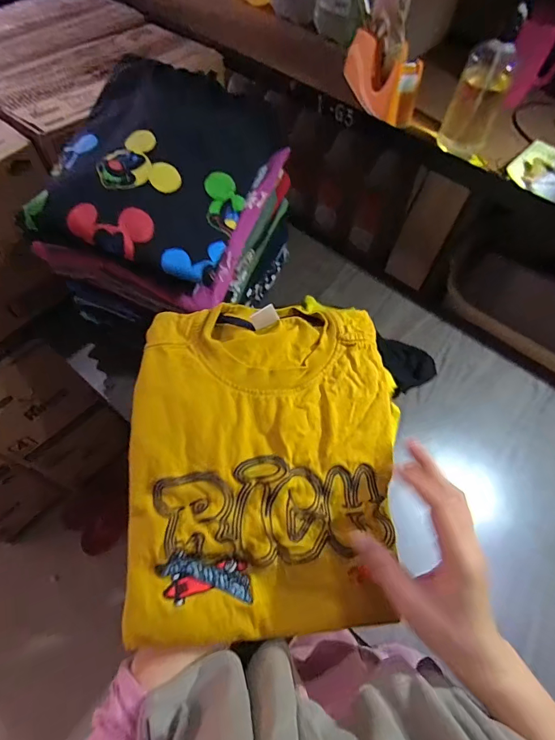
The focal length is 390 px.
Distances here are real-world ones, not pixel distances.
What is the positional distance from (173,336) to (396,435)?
465mm

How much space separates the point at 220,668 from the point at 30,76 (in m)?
0.902

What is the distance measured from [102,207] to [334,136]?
2.429 feet

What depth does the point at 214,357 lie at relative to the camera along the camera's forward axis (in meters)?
0.360

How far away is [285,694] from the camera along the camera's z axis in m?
0.259

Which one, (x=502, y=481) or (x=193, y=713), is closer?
(x=193, y=713)

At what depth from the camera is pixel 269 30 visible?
84.8 cm

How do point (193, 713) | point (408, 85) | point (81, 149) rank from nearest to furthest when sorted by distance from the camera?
point (193, 713) < point (81, 149) < point (408, 85)

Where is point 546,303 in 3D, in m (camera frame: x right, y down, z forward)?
(0.556, -0.137, 0.814)

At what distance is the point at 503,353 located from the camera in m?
0.830

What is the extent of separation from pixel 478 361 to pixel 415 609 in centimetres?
59.2

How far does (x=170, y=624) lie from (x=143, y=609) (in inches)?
0.93

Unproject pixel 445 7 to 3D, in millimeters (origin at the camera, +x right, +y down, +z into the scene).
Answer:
(336, -723, 787)

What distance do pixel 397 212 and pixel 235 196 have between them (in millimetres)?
639

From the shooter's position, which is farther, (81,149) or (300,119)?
(300,119)

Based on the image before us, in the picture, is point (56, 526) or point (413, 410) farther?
point (56, 526)

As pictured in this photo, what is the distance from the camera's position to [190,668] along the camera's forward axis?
0.999ft

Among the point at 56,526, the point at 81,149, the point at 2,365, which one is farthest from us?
the point at 56,526

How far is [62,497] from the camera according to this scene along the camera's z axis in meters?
1.234

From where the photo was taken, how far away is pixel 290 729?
0.740 ft

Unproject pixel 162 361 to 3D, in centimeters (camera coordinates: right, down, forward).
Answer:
(-10.3, -0.8, 35.1)

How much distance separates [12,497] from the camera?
116.2 cm

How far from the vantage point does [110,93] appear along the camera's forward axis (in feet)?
1.781
